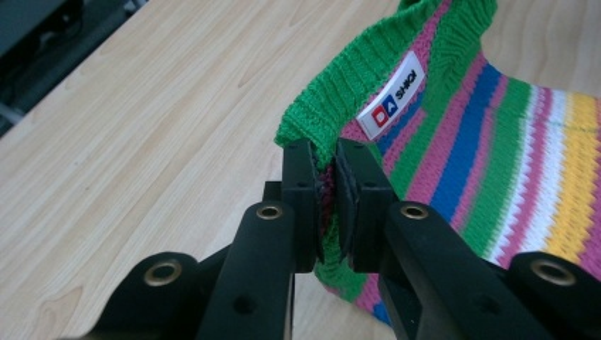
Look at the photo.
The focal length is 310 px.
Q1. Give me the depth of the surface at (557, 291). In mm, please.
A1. 53 millimeters

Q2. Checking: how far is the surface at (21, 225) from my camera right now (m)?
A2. 0.220 meters

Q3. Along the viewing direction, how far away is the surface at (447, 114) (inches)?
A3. 7.1 inches

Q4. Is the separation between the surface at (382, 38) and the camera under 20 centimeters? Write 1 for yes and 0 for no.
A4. 1

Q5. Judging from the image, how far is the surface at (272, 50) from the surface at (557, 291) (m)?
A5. 0.249 meters

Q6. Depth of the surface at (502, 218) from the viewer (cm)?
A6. 15.5 centimeters

